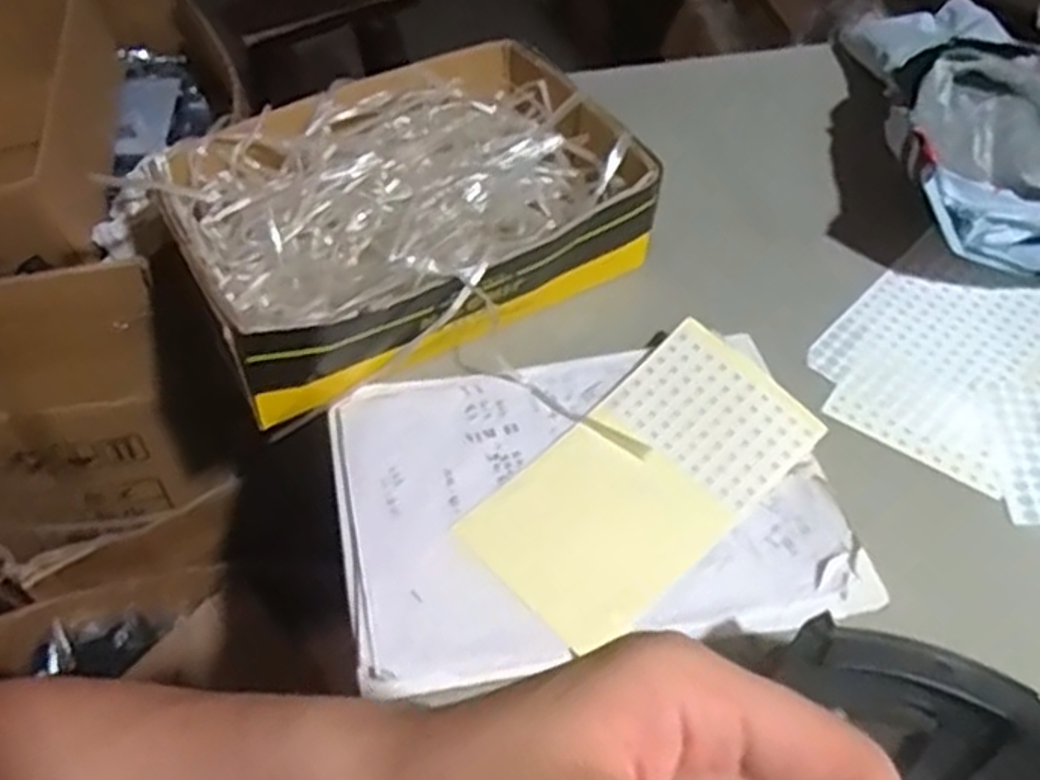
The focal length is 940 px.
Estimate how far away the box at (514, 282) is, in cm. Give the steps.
Opposite edges: (225, 352), (660, 160)
Actual size: about 38.2 cm
Size in the image = sqrt((660 - 225)^2 + (352 - 160)^2) = 475 px
Depth = focal length * actual size / size in the image = 940 * 38.2 / 475 = 75.6 cm
